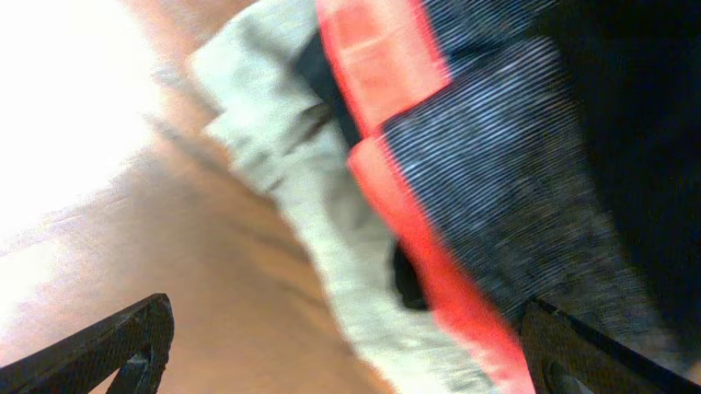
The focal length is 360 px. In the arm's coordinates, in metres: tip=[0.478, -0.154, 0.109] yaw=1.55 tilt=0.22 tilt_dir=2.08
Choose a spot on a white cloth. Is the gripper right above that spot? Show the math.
White cloth: at (288, 149)
Spot straight below the gripper: (315, 217)
Error right in the picture ≈ -0.011 m
Error up in the picture ≈ 0.035 m
Picture right, in the arm's axes = (cos(yaw), sin(yaw)) = (cos(1.55), sin(1.55)) = (0.021, 1.000)
Picture up, in the arm's axes = (-sin(yaw), cos(yaw)) = (-1.000, 0.021)
Move = error right · picture right + error up · picture up = -0.011 · (0.021, 1.000) + 0.035 · (-1.000, 0.021) = (-0.035, -0.010) m
Target = tip + move = (0.478, -0.154) + (-0.035, -0.010) = (0.443, -0.164) m
Length of the move = √((-0.035)² + (-0.010)²) = 0.036 m
Lined up (within 0.02 m)? 0.036 ≥ 0.02, so no
